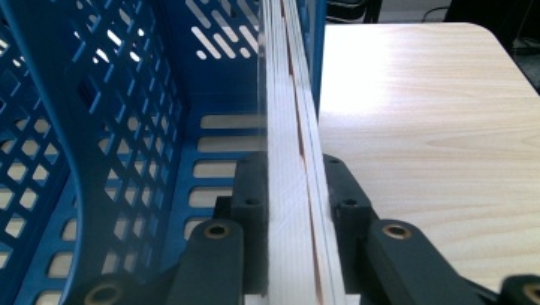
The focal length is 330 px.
Please tell me the depth of the spot at pixel (370, 262) as seen from the camera. Use millimeters. Answer: 73mm
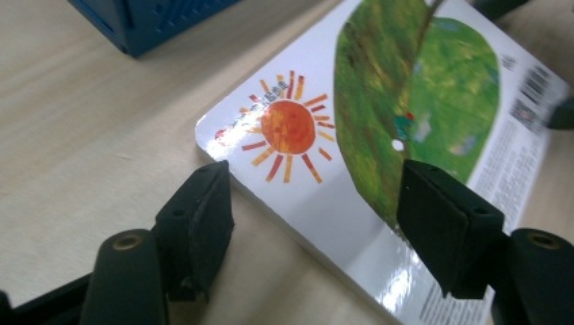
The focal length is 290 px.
Please tell me the depth of the spot at pixel (85, 197) as seen from the camera. Use millimeters. Answer: 98mm
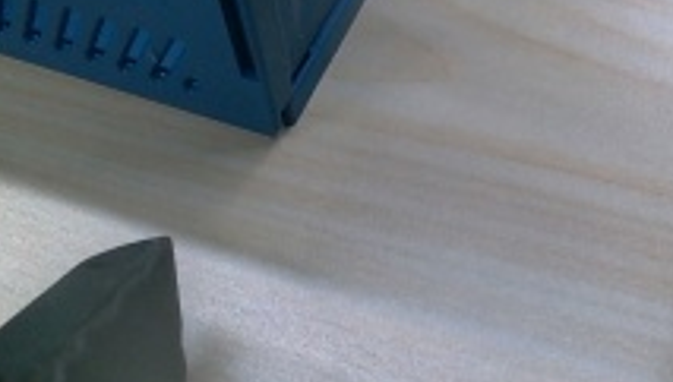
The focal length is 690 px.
Please tell me the depth of the spot at pixel (165, 42) as seen from the camera. Use millimeters. Answer: 113mm
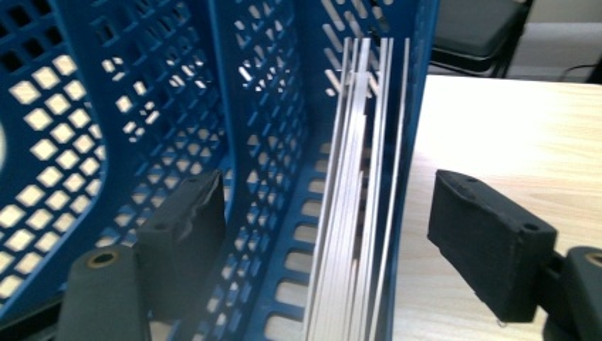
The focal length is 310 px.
Please tell me the depth of the spot at pixel (409, 297) as seen from the camera. Use millimeters. Answer: 207mm
